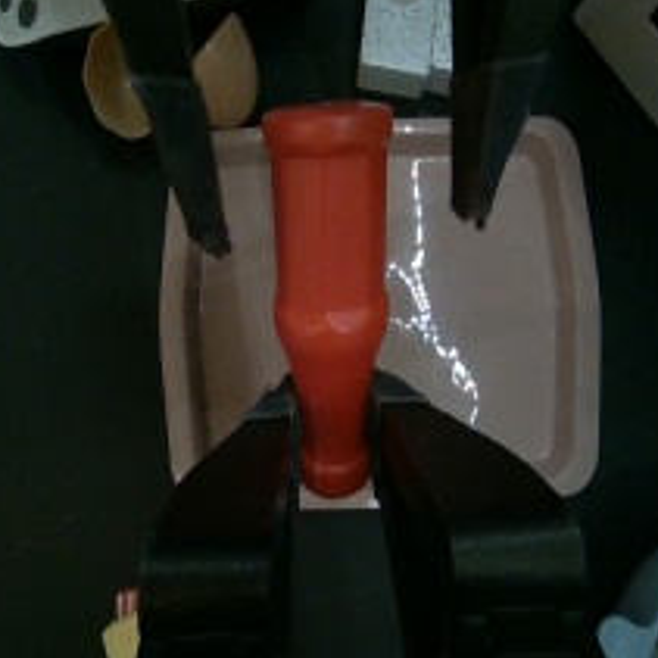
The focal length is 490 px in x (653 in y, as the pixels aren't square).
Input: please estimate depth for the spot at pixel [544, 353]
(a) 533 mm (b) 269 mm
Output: b
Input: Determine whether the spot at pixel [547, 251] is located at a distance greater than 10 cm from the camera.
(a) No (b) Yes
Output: b
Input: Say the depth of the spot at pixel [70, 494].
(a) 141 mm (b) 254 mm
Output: b
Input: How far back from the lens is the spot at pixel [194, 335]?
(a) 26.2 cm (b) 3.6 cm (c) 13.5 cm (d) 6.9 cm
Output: a
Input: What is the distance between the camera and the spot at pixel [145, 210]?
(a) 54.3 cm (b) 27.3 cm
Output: b
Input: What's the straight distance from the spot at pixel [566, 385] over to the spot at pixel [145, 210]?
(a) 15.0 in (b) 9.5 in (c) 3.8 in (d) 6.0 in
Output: b
